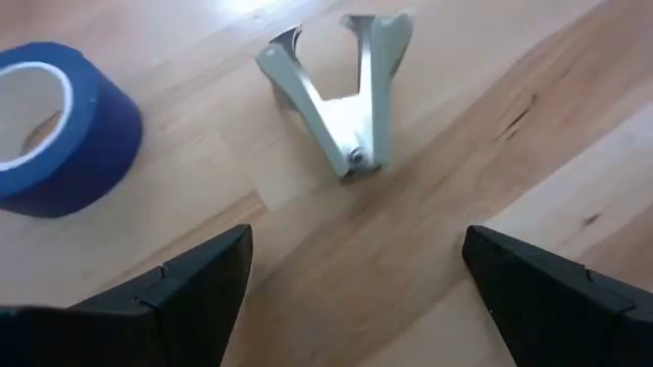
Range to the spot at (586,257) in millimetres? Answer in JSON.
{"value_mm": 106}

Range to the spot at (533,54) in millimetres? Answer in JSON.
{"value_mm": 130}

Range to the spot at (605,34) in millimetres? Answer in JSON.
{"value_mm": 131}

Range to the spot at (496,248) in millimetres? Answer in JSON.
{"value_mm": 87}

